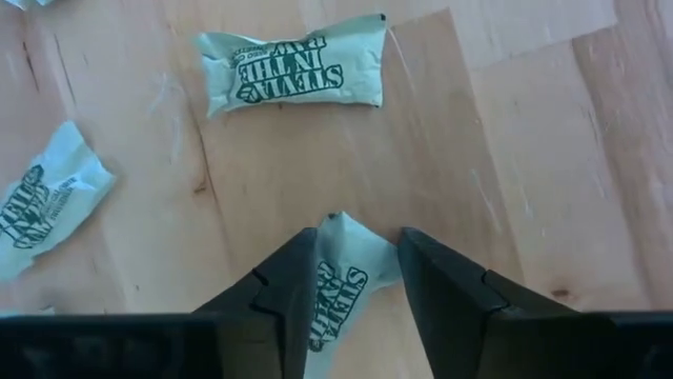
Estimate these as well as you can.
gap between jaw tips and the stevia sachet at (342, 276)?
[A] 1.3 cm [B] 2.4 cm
[A] 1.3 cm
